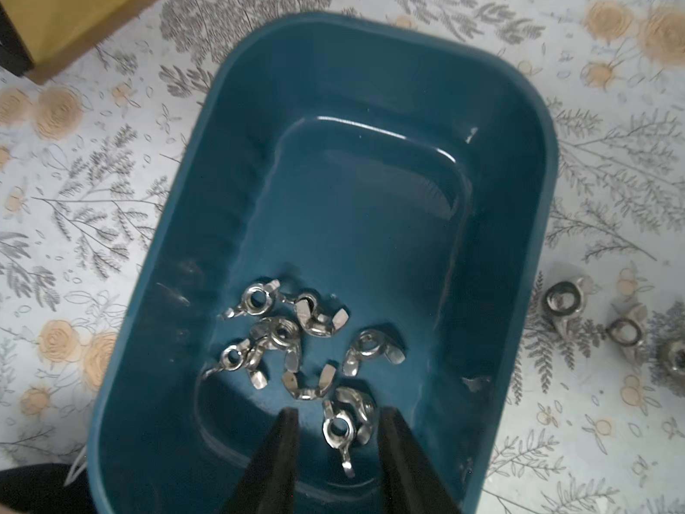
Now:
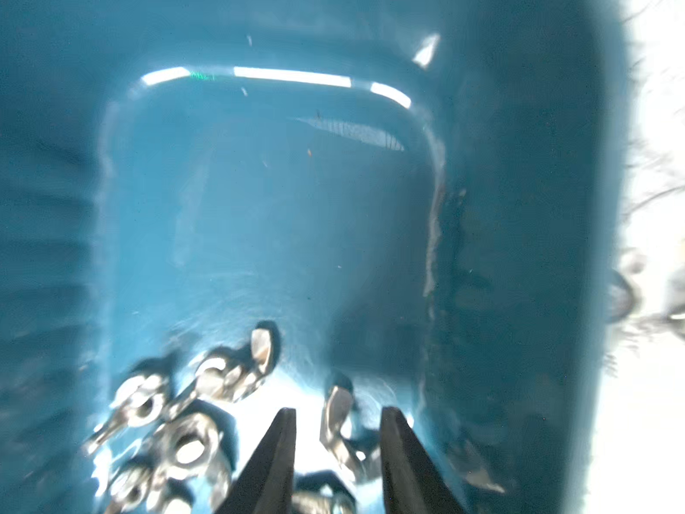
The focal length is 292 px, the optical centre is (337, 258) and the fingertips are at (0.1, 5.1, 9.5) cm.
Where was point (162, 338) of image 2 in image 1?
[277, 267]
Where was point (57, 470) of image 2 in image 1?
[193, 329]
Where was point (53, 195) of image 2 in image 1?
[250, 168]
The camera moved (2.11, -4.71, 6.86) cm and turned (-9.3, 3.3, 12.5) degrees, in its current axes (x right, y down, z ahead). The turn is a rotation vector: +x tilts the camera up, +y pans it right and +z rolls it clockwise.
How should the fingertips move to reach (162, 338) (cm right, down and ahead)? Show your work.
Match in image 1: (277, 267)
Lens distortion: small
With the camera's turn undone = (277, 267) rotated by (9.3, -3.3, -12.5) degrees = (257, 234)
Parallax in y = 234 - 338 = -104 px
Pixels from centre = 234 - 258 = -24 px
Depth = (focal length * move down - pixels from centre * move ahead) / parallax = (292 * (-4.71) - (-24) * 6.86) / (-104) = (-1375.32 - (-164.64)) / (-104) = -1210.68 / (-104) = 11.6 cm
Right of the camera: about -6.9 cm
Down from the camera: about 3.0 cm
From the fingertips = (right, down, depth) - fingertips = (-6.9, 3.0, 11.6) - (0.1, 5.1, 9.5) = (-7.0, -2.1, 2.1) cm
Between the fingers? no
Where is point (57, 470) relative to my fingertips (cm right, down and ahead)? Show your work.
Match in image 1: (193, 329)
Lens distortion: small
With the camera's turn undone = (193, 329) rotated by (9.3, -3.3, -12.5) degrees = (191, 313)
Parallax in y = 313 - 470 = -157 px
Pixels from centre = 313 - 258 = 55 px
Depth = (focal length * move down - pixels from centre * move ahead) / parallax = (292 * (-4.71) - 55 * 6.86) / (-157) = (-1375.32 - 377.3) / (-157) = -1752.62 / (-157) = 11.2 cm
Right of the camera: about -10.8 cm
Down from the camera: about 7.6 cm
From the fingertips = (right, down, depth) - fingertips = (-10.8, 7.6, 11.2) - (0.1, 5.1, 9.5) = (-10.9, 2.5, 1.7) cm
Between the fingers? no
